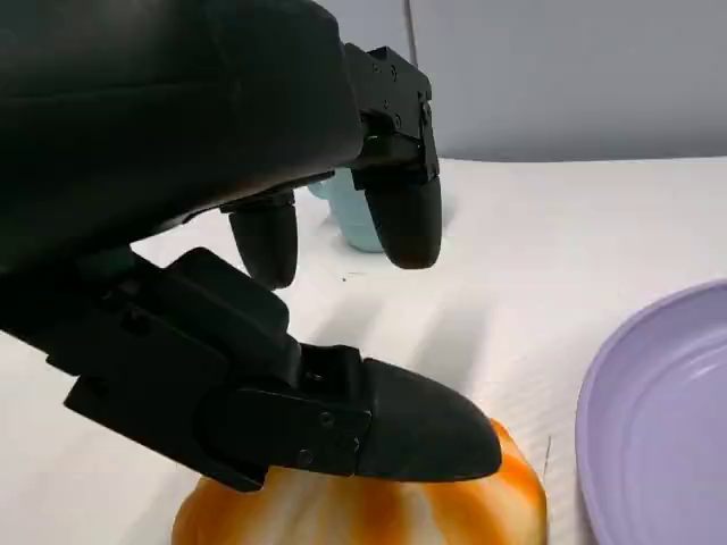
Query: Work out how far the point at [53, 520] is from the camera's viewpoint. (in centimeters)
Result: About 17.1 cm.
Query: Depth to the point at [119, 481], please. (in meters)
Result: Close to 0.180 m.
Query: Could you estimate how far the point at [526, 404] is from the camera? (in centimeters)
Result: The depth is 17.6 cm.
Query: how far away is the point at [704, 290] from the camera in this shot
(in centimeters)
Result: Looks like 17.0 cm.
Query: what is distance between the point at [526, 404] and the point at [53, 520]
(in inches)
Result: They're about 7.4 in apart.
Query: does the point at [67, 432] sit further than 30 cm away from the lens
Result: Nope.
